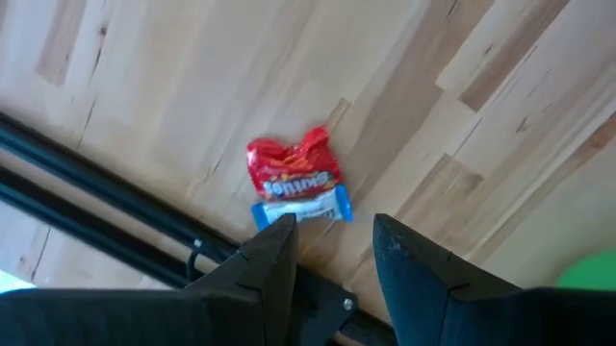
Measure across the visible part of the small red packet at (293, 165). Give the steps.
True size ≈ 7.6 cm
Endpoints: (249, 174), (334, 157)
Size in pixels = sqrt((334 - 249)^2 + (174 - 157)^2) = 87 px
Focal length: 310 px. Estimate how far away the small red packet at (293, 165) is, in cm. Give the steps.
Distance from the camera = focal length * true size / size in pixels = 310 * 7.6 / 87 = 27.1 cm
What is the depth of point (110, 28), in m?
0.25
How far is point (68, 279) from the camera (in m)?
0.35
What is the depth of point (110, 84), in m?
0.27
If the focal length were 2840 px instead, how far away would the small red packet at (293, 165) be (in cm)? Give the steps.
Distance from the camera = focal length * true size / size in pixels = 2840 * 7.6 / 87 = 248.1 cm
